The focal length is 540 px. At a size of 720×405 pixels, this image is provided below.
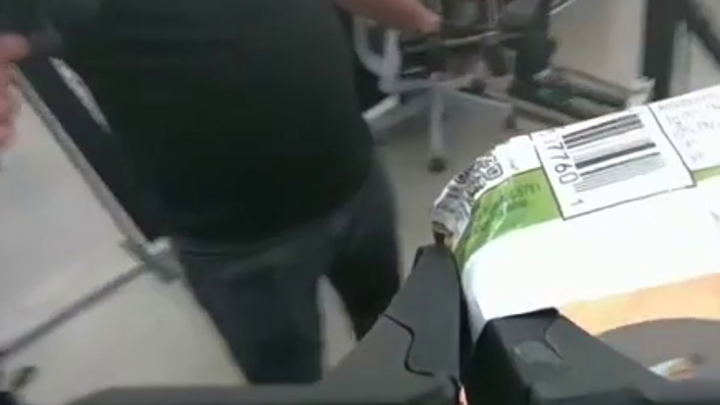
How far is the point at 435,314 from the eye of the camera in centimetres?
7.4

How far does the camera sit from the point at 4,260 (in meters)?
2.229

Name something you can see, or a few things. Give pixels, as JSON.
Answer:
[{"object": "black shirt", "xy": [225, 75]}]

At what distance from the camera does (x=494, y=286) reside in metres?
0.081

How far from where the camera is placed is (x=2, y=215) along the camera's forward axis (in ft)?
8.155

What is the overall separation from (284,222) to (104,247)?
1.664m

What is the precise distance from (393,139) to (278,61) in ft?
5.515

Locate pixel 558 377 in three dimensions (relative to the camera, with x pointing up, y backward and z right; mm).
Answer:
(-19, -58, 22)

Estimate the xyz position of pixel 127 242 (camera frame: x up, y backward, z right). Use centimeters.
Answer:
(-14.8, -209.1, -87.7)

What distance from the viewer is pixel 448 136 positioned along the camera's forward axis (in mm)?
2145

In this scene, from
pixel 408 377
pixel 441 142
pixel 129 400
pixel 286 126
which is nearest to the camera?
pixel 129 400

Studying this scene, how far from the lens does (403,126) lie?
90.33 inches

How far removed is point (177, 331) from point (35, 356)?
49.2 cm

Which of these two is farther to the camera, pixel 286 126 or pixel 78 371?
pixel 78 371

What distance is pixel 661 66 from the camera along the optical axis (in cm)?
67.5

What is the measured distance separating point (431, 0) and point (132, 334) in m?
1.448

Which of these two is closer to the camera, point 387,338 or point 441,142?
point 387,338

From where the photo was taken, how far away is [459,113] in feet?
7.352
